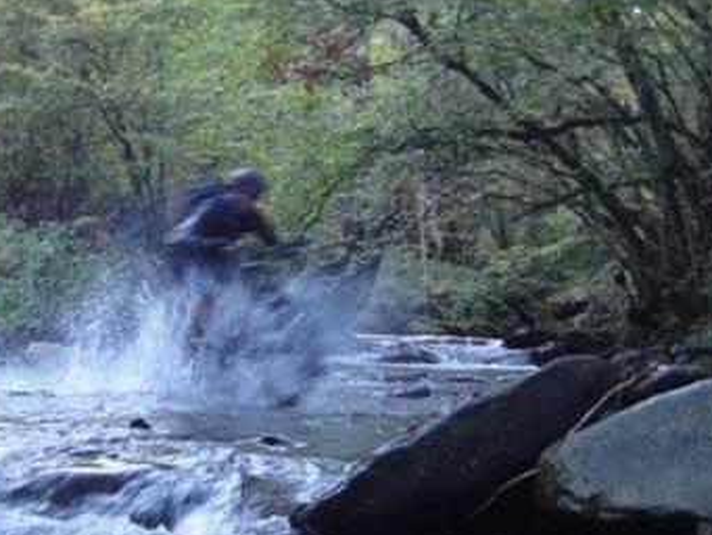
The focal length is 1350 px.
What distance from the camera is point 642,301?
12.7 metres

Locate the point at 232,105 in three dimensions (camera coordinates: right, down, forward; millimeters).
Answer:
(-1459, -1912, 15840)

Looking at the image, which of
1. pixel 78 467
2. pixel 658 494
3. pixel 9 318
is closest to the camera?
pixel 658 494

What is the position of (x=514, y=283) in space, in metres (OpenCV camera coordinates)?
(2.01, 0.20, 17.61)

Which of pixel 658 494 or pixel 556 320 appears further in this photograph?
pixel 556 320

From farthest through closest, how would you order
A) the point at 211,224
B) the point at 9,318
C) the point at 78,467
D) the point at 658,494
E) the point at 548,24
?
the point at 9,318 > the point at 211,224 > the point at 548,24 > the point at 78,467 > the point at 658,494

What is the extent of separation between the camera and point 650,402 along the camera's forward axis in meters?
5.94

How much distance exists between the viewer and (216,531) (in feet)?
22.0

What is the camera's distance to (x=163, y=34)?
20591 mm

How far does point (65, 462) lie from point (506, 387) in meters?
2.85

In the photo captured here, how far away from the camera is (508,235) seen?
1633cm

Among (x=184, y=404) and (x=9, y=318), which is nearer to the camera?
(x=184, y=404)

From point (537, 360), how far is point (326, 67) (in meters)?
6.62

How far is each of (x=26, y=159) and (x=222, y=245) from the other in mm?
12180

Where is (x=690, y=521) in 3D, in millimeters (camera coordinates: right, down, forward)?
(1323, 1014, 5557)

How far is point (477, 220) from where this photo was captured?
43.7 ft

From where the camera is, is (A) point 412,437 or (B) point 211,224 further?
(B) point 211,224

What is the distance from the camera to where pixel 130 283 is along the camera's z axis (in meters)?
17.9

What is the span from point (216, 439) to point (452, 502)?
3.41 metres

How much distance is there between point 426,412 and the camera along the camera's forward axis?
11.2 meters

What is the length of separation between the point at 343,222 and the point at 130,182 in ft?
34.5

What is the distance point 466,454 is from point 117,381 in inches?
314

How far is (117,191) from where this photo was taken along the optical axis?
2232 cm
